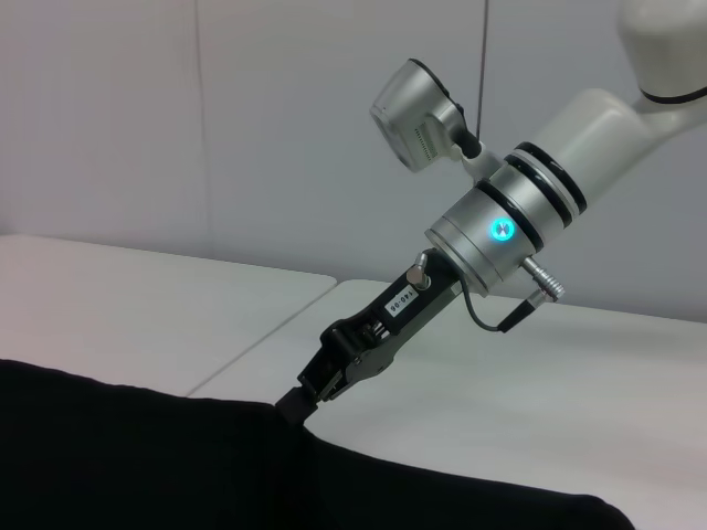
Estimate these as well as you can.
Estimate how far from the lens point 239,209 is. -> 93.1 cm
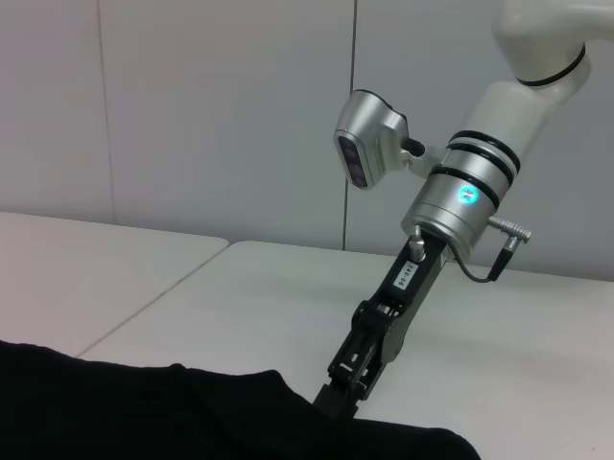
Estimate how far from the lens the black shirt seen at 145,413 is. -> 44.0 cm
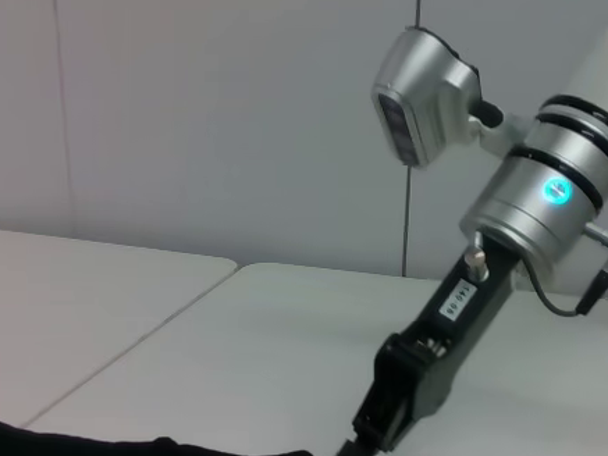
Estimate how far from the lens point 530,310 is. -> 75.0 cm
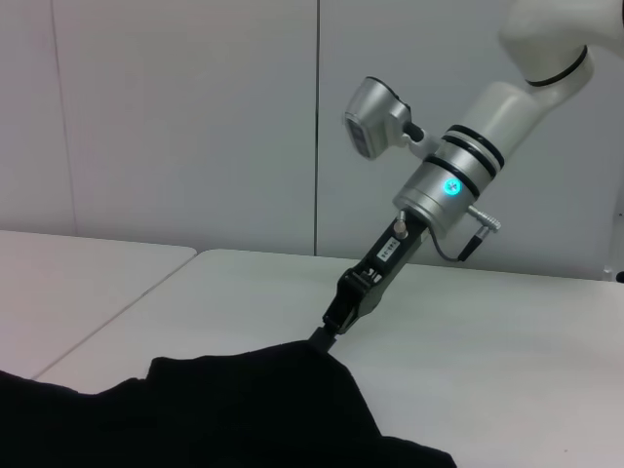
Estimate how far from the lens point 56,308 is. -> 65.5 cm
